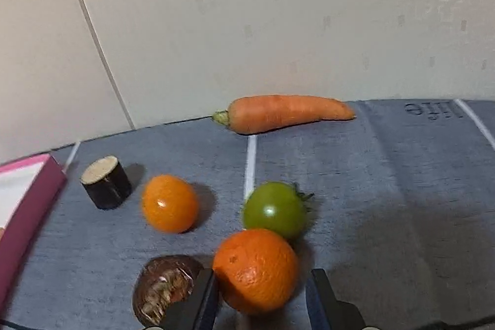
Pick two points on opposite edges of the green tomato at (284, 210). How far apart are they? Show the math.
Physical size ≈ 3.2 cm
Edge pixels: (245, 200), (307, 216)
Size in pixels = √((307 − 245)² + (216 − 200)²) = 64 px
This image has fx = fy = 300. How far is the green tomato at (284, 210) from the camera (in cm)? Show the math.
Distance = focal length × physical size ÷ size in pixels = 300 × 3.2 ÷ 64 = 15.0 cm
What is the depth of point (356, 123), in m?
0.23
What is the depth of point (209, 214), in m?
0.19
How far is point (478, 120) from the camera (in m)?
0.21
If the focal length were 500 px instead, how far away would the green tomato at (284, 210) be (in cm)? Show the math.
Distance = focal length × physical size ÷ size in pixels = 500 × 3.2 ÷ 64 = 25.0 cm
